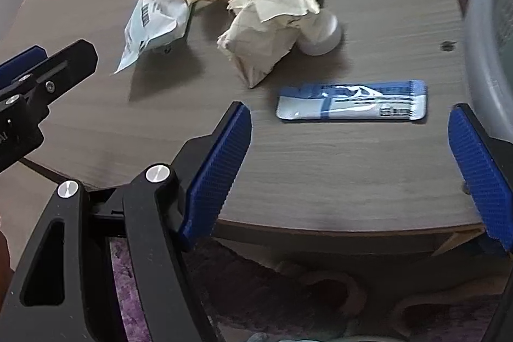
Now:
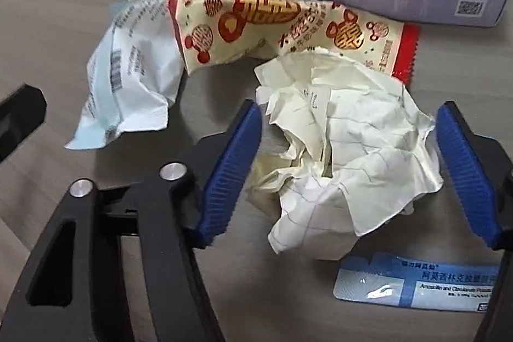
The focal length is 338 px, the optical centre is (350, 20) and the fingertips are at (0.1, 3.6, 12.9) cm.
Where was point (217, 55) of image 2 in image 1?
out of view
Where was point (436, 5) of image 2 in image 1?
out of view
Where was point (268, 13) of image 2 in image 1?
out of view
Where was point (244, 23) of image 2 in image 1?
out of view
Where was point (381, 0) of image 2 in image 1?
out of view
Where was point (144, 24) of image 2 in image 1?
out of view
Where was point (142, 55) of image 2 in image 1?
[161, 6]
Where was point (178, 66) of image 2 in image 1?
[184, 11]
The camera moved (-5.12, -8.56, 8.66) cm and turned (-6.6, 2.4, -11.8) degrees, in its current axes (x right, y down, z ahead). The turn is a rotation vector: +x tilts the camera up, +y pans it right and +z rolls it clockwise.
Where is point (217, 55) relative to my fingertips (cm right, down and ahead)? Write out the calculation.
Same point in image 1: out of view, so can't triangulate
Depth by eye ≈ 14.1 cm
Right of the camera ≈ -5.9 cm
Down from the camera ≈ 1.5 cm
Offset = (right, down, depth) − fingertips = (-5.9, 1.5, 14.1) − (0.1, 3.6, 12.9) = (-6.0, -2.1, 1.2) cm
Would closing now pinch that exact spot? no
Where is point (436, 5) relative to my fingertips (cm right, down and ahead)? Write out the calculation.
Same point in image 1: out of view, so can't triangulate
Depth by eye ≈ 16.8 cm
Right of the camera = (x − centre x) × depth / focal length = (436 − 350) × 16.8 / 338 = 4.3 cm
Down from the camera = (y − centre y) × depth / focal length = (5 − 20) × 16.8 / 338 = -0.7 cm
Offset = (right, down, depth) − fingertips = (4.3, -0.7, 16.8) − (0.1, 3.6, 12.9) = (4.2, -4.3, 3.9) cm
Would closing now pinch that exact spot? no
